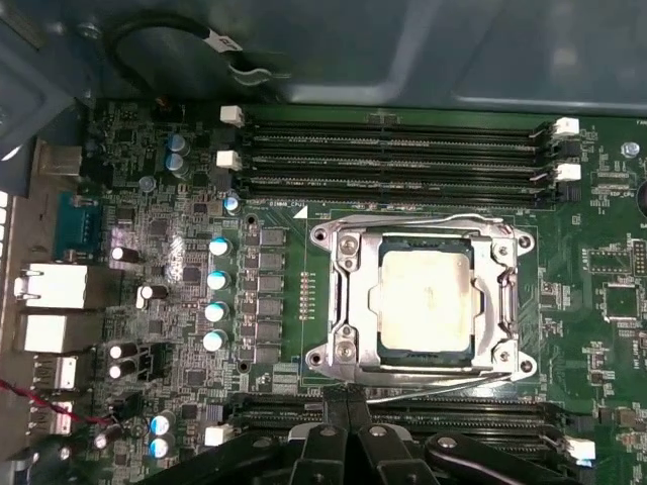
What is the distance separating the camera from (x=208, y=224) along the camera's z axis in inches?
7.27

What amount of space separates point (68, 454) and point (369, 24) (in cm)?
20.5

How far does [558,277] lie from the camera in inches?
7.20

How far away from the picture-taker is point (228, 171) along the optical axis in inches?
6.88

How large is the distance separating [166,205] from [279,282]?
6.5cm

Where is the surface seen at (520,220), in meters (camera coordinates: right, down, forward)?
(0.092, -0.012, 0.186)

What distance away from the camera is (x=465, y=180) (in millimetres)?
185

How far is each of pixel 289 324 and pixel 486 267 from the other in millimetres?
91

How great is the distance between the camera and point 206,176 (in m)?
0.19

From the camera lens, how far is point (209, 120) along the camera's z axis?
0.19 metres

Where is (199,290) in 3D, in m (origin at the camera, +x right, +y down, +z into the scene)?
(-0.055, 0.020, 0.181)

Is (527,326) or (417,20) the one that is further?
(527,326)

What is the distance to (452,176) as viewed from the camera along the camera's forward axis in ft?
0.61

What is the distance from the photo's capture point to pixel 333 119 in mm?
190

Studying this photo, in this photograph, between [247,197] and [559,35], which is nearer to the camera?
[559,35]

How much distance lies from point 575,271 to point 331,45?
147 mm

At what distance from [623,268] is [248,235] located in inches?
6.84

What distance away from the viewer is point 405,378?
0.18m

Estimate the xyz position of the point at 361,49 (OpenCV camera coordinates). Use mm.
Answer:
(15, -76, 154)

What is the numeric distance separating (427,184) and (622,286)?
0.10 metres
